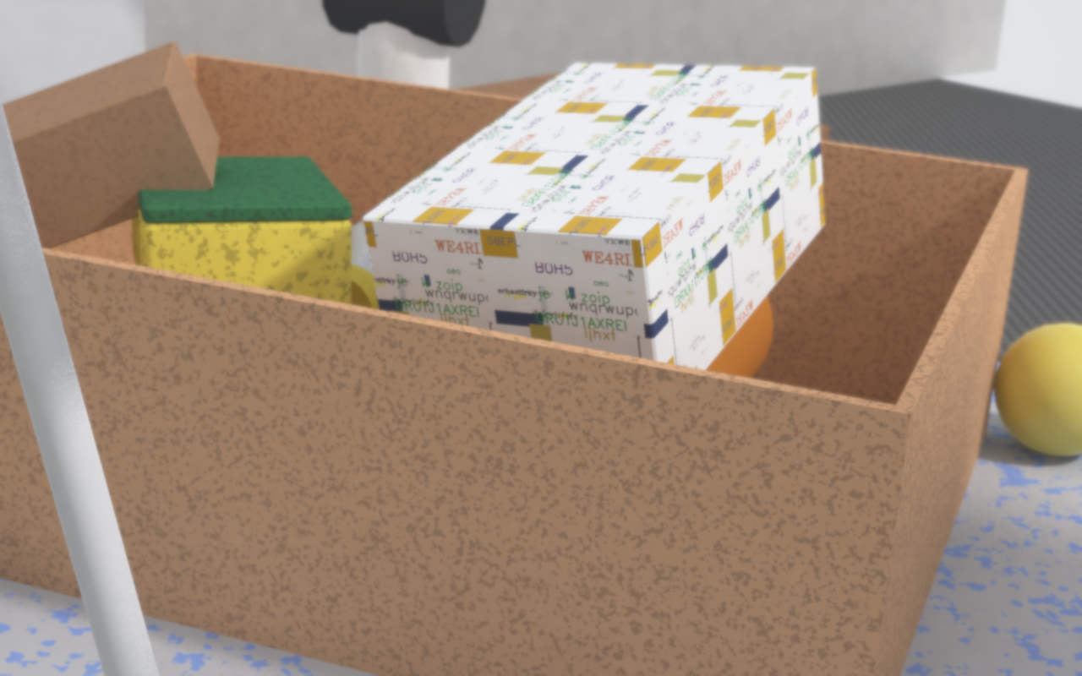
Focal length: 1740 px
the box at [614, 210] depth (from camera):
53.2 cm
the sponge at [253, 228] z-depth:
61.2 cm
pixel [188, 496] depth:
55.4 cm
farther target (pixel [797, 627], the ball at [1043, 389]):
The ball at [1043, 389]
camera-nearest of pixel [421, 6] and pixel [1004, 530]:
Pixel [1004, 530]
